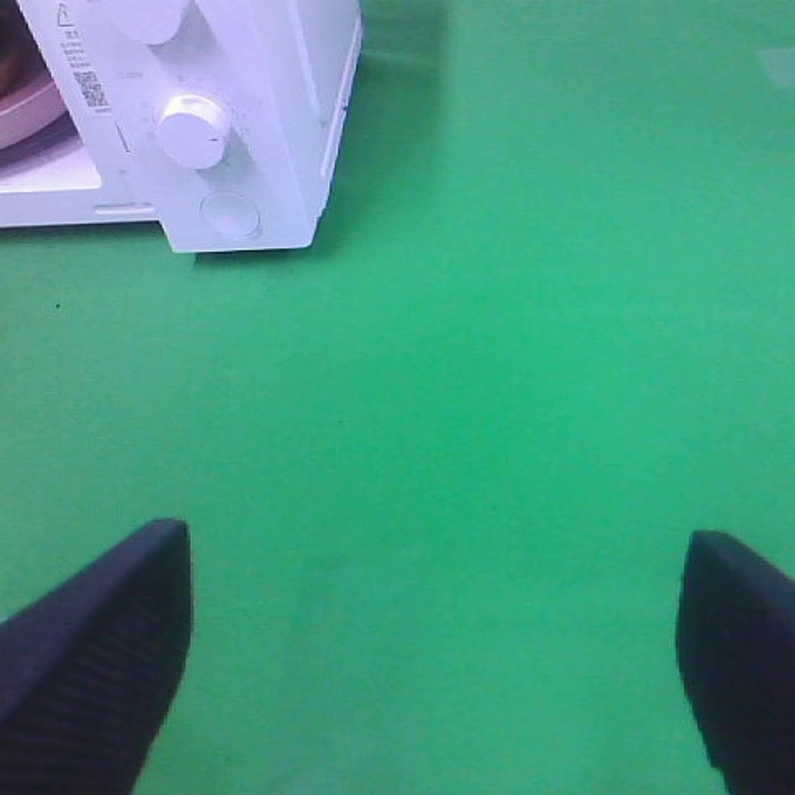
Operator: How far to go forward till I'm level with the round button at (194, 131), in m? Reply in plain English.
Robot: The fingertips would draw level with the round button at (194, 131) after a forward move of 0.359 m.
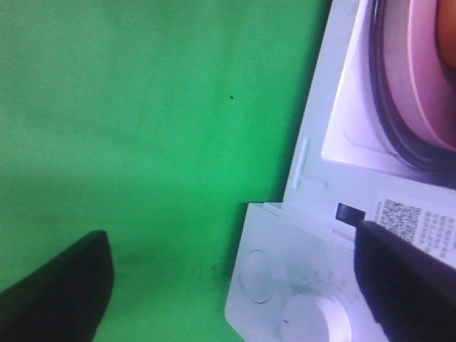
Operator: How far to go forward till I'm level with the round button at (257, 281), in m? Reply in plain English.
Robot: The fingertips would draw level with the round button at (257, 281) after a forward move of 0.083 m.
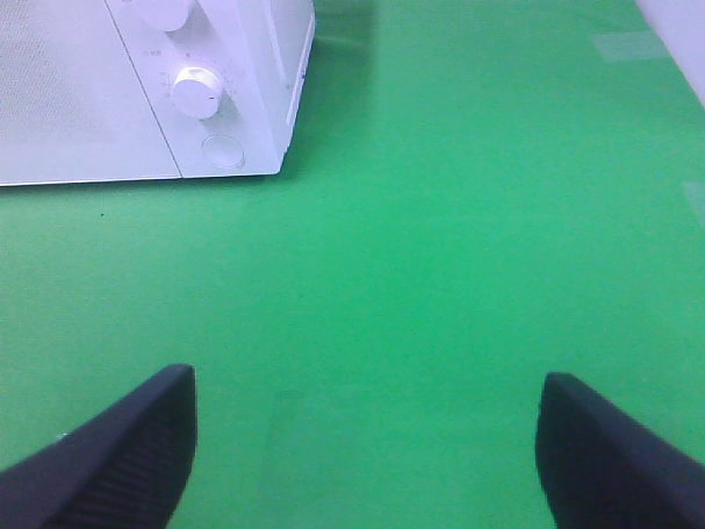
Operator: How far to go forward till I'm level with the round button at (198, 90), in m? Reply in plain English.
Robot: The fingertips would draw level with the round button at (198, 90) after a forward move of 0.358 m.
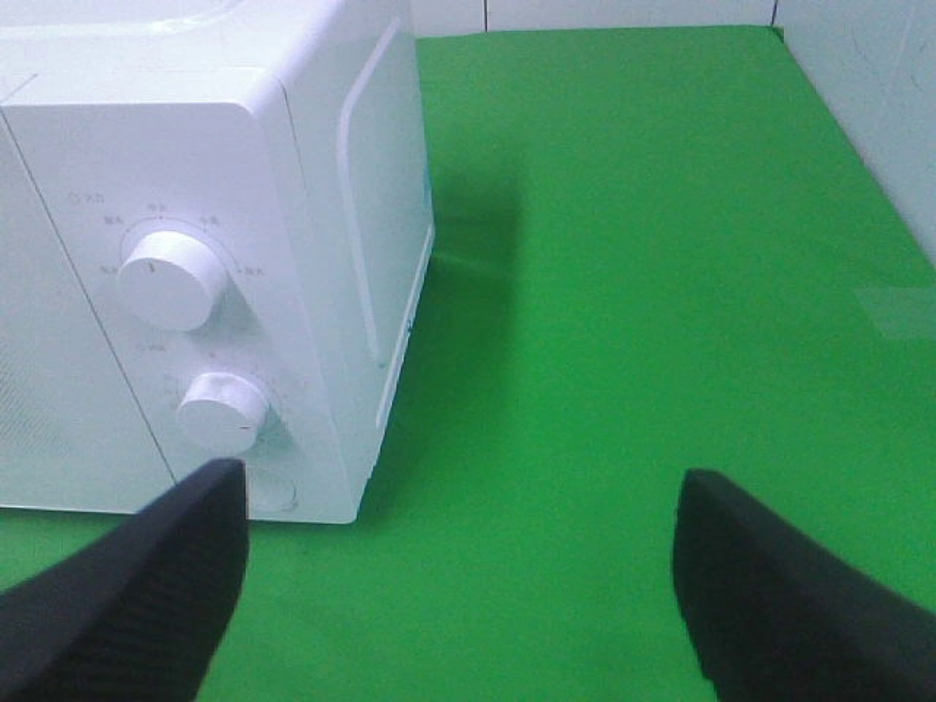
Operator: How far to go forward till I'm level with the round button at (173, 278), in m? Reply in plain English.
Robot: The fingertips would draw level with the round button at (173, 278) after a forward move of 0.163 m.
